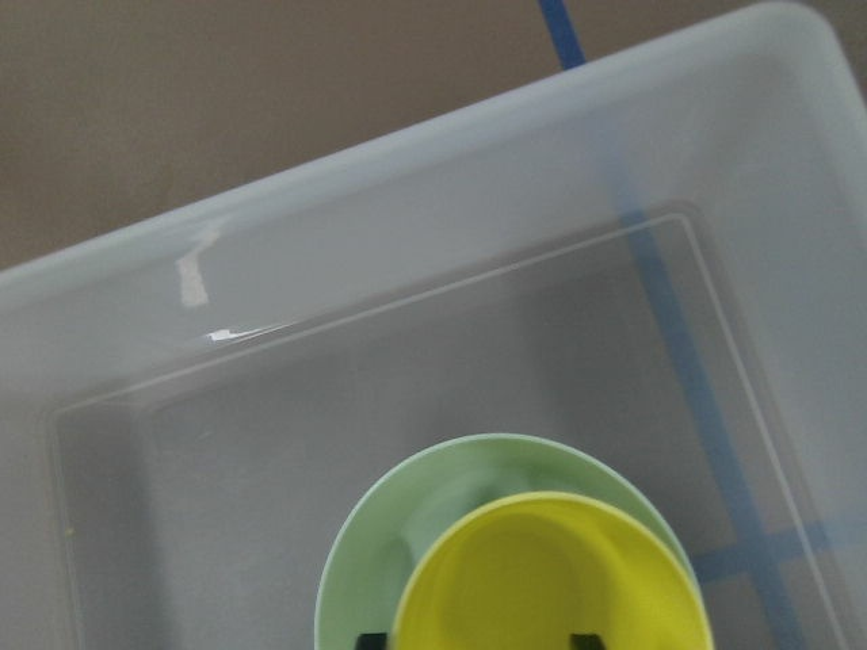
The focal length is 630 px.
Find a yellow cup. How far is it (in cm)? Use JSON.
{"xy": [539, 569], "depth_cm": 22.5}
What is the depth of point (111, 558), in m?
0.265
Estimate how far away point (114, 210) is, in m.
0.298
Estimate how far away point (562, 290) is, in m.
0.252
